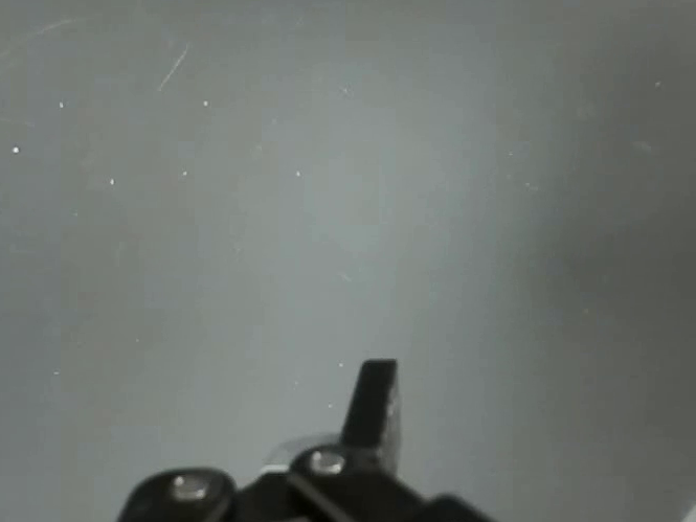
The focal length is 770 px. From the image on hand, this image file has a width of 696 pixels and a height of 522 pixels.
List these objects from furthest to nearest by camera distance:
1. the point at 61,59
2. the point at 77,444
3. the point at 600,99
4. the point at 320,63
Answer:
the point at 77,444, the point at 61,59, the point at 320,63, the point at 600,99

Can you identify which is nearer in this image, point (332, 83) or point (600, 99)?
point (600, 99)

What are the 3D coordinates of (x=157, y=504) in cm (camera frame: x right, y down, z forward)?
(-2.5, 3.3, 10.7)

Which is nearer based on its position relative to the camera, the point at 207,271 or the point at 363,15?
the point at 363,15

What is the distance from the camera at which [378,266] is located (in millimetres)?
339

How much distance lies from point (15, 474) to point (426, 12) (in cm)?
29.7

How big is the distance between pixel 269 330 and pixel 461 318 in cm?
8.8

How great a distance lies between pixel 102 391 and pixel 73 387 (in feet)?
0.05

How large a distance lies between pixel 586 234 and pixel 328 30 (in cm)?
13.7

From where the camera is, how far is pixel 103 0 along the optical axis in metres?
0.35

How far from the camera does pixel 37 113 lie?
1.195ft

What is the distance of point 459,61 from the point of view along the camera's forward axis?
31.6cm

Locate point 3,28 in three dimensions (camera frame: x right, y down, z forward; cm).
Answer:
(-14.4, -9.8, 36.1)

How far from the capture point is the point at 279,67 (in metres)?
0.34

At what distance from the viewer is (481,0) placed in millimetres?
310

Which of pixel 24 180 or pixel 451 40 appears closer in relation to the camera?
pixel 451 40

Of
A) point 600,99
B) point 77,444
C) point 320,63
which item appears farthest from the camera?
point 77,444

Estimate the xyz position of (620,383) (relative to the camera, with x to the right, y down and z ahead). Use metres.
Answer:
(0.119, 0.054, 0.322)

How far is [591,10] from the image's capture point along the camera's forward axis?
30.0cm

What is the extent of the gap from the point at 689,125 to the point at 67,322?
0.29m

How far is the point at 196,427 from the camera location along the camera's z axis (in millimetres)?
375

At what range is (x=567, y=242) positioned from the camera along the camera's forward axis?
31.7 centimetres

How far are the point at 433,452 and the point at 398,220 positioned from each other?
108 mm
